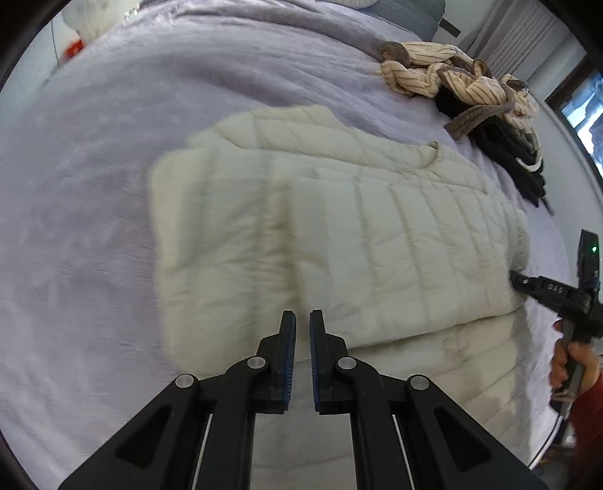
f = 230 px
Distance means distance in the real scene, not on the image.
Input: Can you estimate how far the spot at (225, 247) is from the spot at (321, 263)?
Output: 64 millimeters
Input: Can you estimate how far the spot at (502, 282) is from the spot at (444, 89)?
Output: 468 millimeters
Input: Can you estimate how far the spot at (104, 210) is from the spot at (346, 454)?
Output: 280 millimeters
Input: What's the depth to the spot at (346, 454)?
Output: 113 millimeters
